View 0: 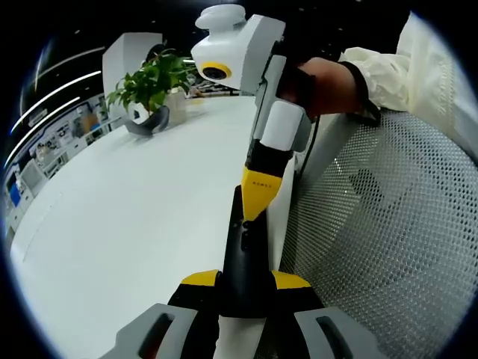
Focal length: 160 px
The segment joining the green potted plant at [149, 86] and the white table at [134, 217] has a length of 50 centimetres.
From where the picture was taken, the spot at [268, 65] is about 9 centimetres away.
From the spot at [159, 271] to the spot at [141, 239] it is 5 centimetres.
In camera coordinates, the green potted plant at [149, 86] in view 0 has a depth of 39 centimetres.
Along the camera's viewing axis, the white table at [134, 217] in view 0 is 17 centimetres out.
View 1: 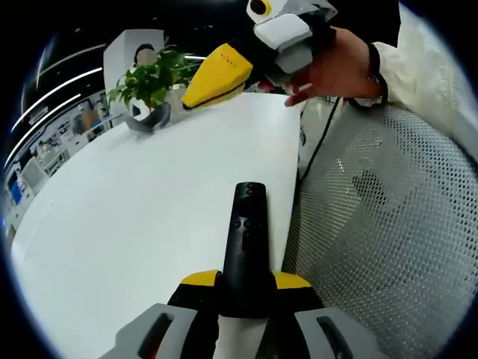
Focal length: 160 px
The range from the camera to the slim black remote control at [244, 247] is 12 centimetres.
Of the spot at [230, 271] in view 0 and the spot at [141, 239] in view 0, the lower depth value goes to the spot at [230, 271] in view 0.
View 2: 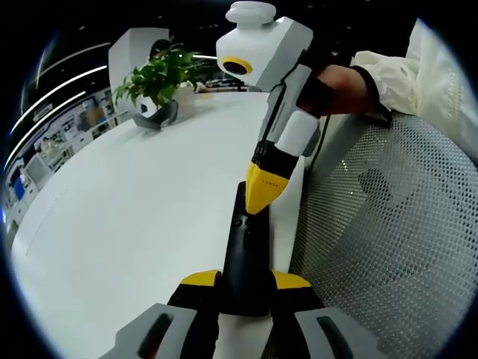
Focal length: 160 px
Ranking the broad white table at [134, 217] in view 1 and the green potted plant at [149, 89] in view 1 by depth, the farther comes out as the green potted plant.
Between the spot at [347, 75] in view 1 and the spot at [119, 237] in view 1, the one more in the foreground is the spot at [347, 75] in view 1.
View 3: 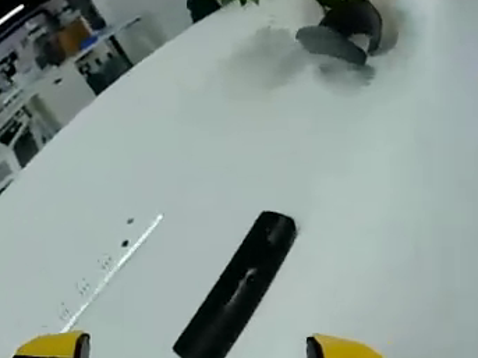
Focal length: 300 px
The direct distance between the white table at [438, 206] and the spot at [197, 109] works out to 39 centimetres.
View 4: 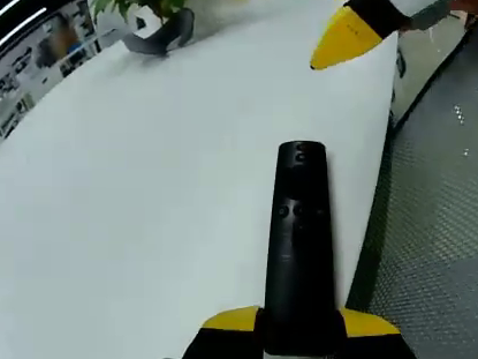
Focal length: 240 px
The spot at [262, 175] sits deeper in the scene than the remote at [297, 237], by 7 centimetres.
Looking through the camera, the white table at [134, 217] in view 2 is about 17 centimetres away.
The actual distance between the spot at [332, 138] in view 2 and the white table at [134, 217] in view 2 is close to 29 centimetres.
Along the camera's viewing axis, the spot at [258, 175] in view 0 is 11 centimetres out.
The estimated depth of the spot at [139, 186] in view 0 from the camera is 23 centimetres.
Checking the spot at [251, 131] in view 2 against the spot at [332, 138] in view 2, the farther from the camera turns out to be the spot at [251, 131] in view 2.
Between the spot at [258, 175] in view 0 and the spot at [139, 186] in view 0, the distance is 22 centimetres.
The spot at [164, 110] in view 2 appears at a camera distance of 47 centimetres.
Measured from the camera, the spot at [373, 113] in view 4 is 21 centimetres away.
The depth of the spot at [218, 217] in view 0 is 17 centimetres.
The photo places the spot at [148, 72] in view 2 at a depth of 36 centimetres.
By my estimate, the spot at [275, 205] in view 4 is 15 centimetres from the camera.
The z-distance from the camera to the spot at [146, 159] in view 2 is 29 centimetres.
